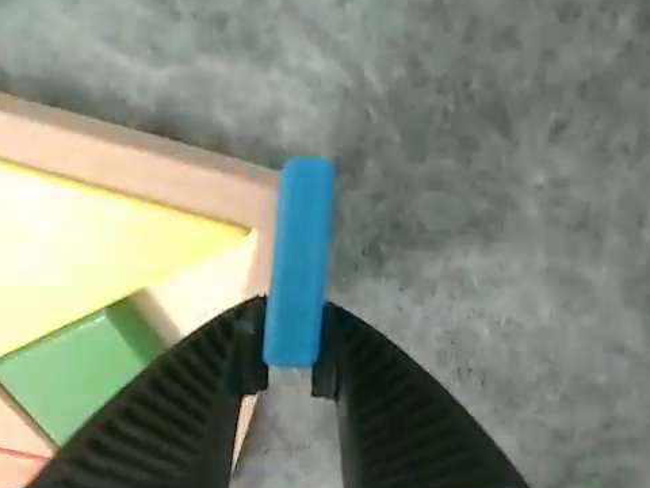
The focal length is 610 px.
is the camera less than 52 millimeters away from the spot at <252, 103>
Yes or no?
No
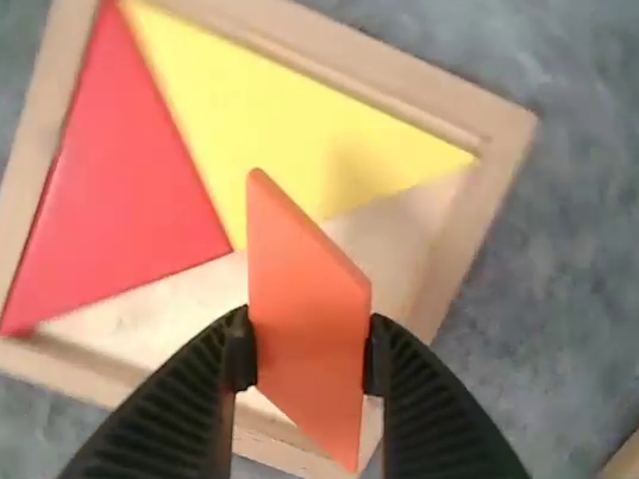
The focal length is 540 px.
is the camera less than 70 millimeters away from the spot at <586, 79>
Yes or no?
No
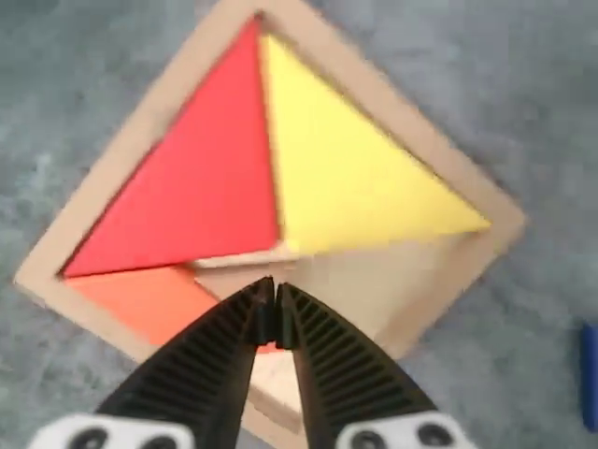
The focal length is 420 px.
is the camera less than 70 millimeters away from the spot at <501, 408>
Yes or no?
No
